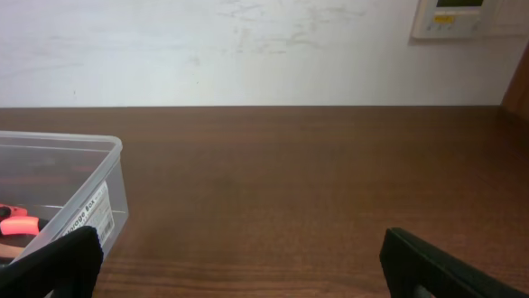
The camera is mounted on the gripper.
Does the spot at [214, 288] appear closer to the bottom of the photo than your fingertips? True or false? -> true
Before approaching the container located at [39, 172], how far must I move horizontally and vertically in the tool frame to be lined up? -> left 0.234 m; down 0.108 m
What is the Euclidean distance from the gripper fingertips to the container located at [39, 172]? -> 0.335 m
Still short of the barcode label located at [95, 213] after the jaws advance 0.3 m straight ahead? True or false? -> false
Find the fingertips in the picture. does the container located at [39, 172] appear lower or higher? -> higher
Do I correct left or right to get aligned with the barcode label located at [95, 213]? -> left
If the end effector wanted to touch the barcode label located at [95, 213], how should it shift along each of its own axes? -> left 0.129 m; down 0.099 m; forward 0.132 m
